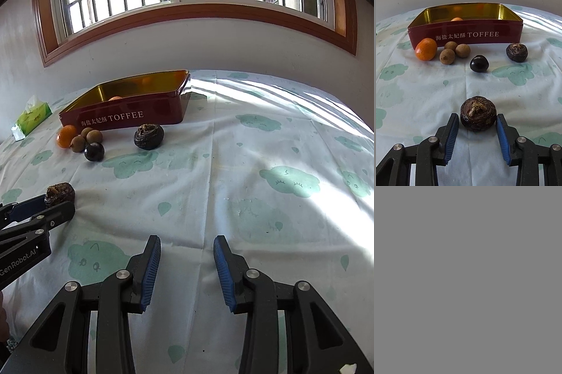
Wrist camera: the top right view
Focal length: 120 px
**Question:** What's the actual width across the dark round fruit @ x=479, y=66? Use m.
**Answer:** Probably around 0.026 meters.

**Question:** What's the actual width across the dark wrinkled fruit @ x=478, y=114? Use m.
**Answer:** Probably around 0.036 meters.

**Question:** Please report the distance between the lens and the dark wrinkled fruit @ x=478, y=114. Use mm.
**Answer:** It's roughly 110 millimeters from the lens.

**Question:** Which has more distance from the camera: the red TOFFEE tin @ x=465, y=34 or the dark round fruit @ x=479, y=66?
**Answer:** The red TOFFEE tin is more distant.

